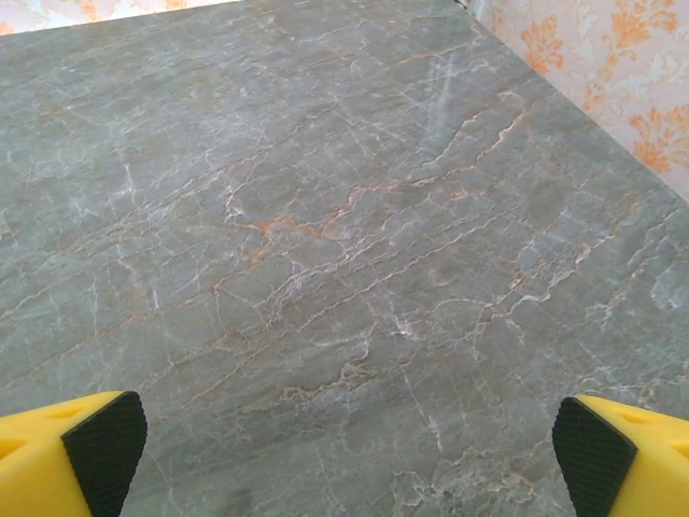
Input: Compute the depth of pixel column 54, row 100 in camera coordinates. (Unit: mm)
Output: About 272 millimetres.
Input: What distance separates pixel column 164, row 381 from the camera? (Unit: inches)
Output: 6.3 inches.
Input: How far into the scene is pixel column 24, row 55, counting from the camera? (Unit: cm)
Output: Roughly 30.6 centimetres from the viewpoint.
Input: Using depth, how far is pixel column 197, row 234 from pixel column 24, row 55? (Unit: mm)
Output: They're about 237 millimetres apart.
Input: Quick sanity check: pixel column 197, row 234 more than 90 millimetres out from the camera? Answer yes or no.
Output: yes
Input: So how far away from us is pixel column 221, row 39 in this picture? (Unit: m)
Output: 0.322 metres, roughly.
